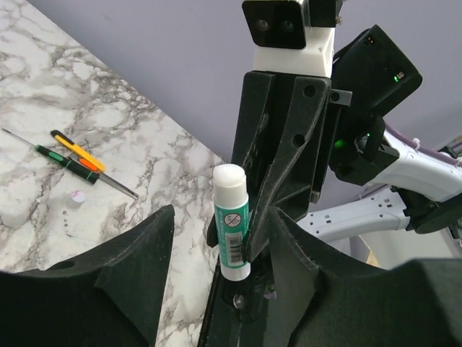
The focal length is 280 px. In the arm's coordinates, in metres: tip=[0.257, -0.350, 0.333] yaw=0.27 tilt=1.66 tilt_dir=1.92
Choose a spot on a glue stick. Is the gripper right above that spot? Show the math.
Glue stick: pixel (232, 224)
Spot straight below the gripper: (220, 212)
Gap right in the image ≈ 0.013 m
Gap up in the image ≈ 0.001 m
Image right, in the arm's axes = (cos(yaw), sin(yaw)) = (cos(0.27), sin(0.27)) = (0.964, 0.267)
Image up, in the arm's axes = (-sin(yaw), cos(yaw)) = (-0.267, 0.964)
Move = gap right · image right + gap up · image up = 0.013 · (0.964, 0.267) + 0.001 · (-0.267, 0.964) = (0.012, 0.004) m
Goal = tip + move = (0.257, -0.350) + (0.012, 0.004) = (0.269, -0.346) m
Distance to move = √(0.012² + 0.004²) = 0.013 m
Lined up (within 0.02 m)? 0.013 < 0.02, so yes
